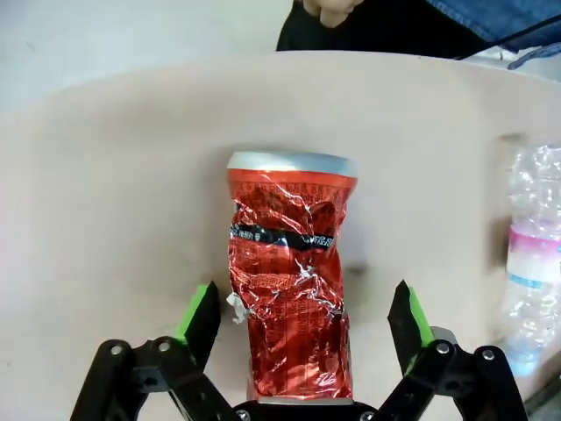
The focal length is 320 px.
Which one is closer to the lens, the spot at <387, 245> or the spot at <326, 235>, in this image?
The spot at <326, 235>
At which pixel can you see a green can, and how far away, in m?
I can't tell, because I don't see any green can.
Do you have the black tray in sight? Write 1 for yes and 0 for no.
0
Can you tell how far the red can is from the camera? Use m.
0.12 m
